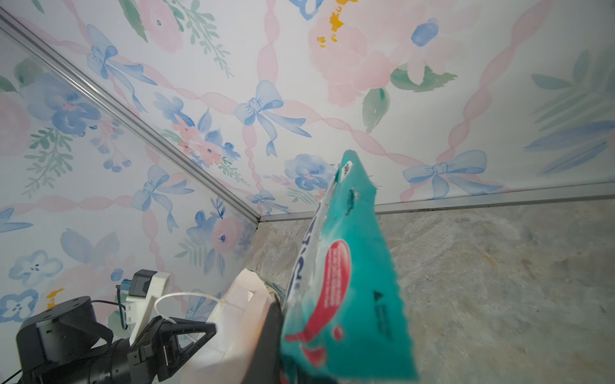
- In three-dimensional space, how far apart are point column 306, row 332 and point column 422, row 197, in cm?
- 55.6 cm
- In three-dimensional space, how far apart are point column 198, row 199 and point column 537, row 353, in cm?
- 85.3 cm
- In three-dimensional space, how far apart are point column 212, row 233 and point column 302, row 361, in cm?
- 81.2 cm
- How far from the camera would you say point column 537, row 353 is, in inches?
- 11.4 in
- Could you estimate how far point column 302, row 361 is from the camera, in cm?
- 6.1 cm
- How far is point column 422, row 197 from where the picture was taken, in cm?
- 52.3 cm
